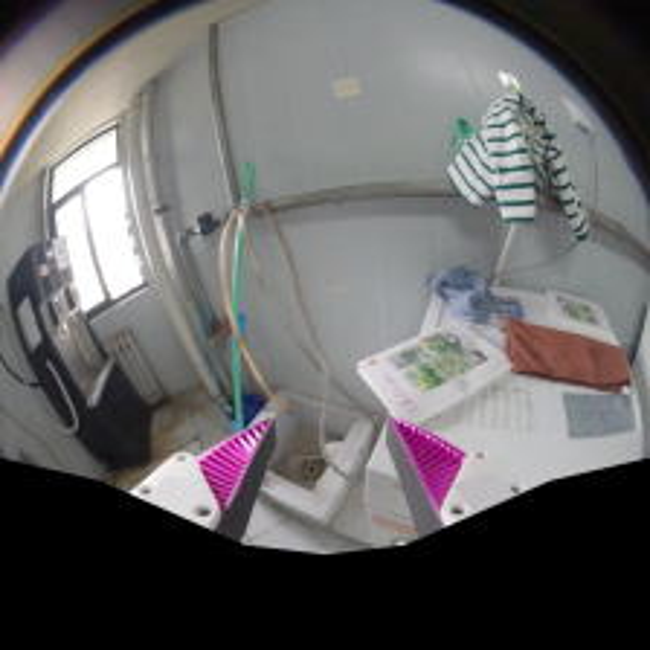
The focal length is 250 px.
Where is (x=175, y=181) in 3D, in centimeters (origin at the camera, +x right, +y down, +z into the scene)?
(-85.1, -81.2, 107.6)

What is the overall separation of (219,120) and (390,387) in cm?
107.6

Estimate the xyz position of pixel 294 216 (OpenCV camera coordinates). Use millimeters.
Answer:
(-111, -388, 850)

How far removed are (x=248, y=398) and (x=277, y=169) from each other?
54.02 inches

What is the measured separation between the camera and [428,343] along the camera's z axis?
1.438ft

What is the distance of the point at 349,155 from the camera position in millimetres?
647

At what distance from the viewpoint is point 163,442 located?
1.458 meters

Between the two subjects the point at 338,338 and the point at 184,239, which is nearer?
the point at 338,338

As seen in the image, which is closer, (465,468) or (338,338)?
(465,468)

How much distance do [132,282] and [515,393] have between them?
251.7 centimetres

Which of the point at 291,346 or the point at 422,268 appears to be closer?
the point at 422,268

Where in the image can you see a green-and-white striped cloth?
[517, 161]

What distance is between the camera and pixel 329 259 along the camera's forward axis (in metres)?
0.880

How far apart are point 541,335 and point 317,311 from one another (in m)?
0.814

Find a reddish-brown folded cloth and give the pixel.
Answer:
(567, 355)

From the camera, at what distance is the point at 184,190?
1.075 meters

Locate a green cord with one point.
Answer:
(239, 291)

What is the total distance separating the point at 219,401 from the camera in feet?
5.887

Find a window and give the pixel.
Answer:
[103,227]

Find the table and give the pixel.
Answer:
(552, 442)

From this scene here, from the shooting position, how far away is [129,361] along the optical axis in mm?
1588

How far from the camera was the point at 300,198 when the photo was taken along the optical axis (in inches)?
28.27
